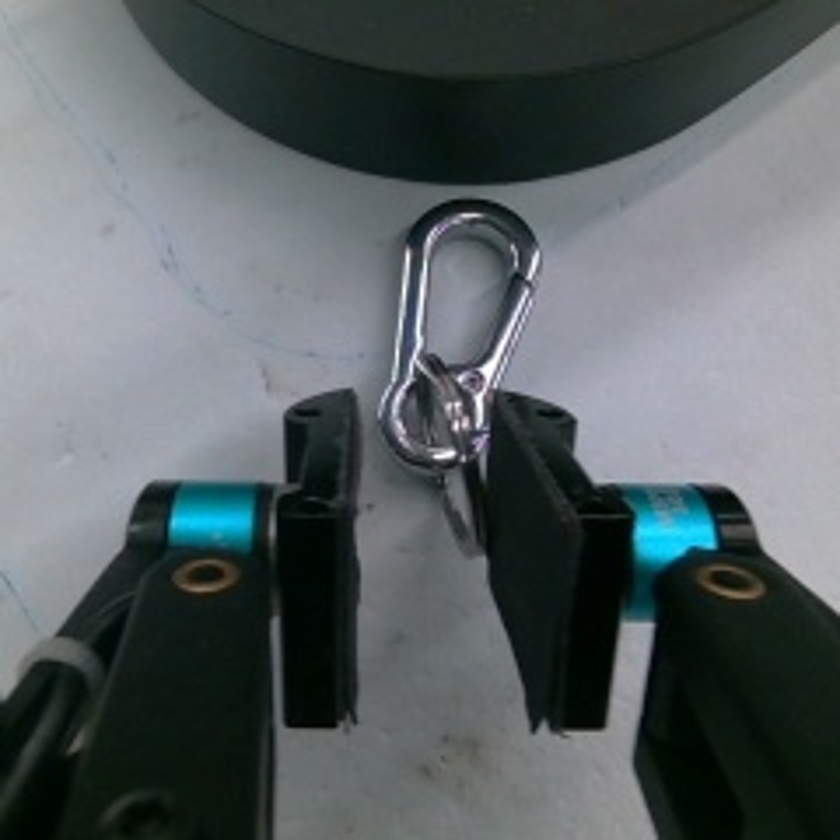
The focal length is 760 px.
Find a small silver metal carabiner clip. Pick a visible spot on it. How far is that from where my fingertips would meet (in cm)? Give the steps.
Where the fingertips would meet: at (415, 470), depth ~ 11.4 cm
Small silver metal carabiner clip: at (439, 390), depth ~ 11.6 cm
Ahead = object depth - fingertip depth = 11.6 - 11.4 = 0.2 cm
Right of the fingertips ~ 0.4 cm
Down from the fingertips ~ -1.2 cm
Total distance = sqrt(ahead**2 + right**2 + down**2) = sqrt(0.2**2 + 0.4**2 + (-1.2)**2) = 1.3 cm
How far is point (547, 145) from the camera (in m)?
0.13
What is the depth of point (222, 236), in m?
0.14
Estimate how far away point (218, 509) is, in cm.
8.1
